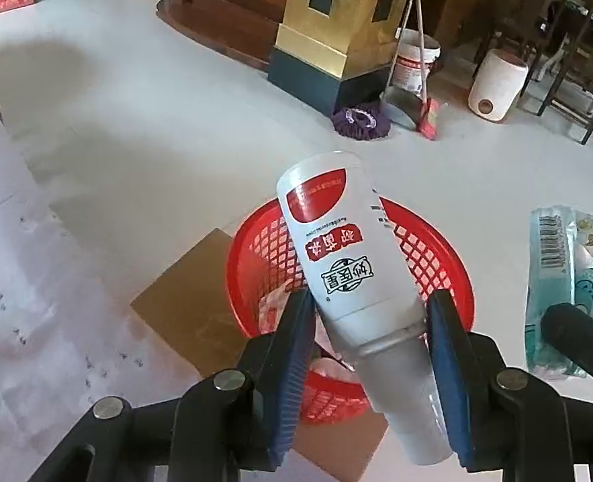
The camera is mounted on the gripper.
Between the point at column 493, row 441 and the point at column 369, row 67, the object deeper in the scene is the point at column 369, row 67.
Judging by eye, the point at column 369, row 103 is 2.0 metres from the camera.
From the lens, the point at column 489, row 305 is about 1.3 metres away.
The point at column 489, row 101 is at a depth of 2.2 metres.
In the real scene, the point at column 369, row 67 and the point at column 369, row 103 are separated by 0.2 metres, point to point.
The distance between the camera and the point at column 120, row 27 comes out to 2.4 metres.
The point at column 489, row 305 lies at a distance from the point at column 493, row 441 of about 1.4 metres.
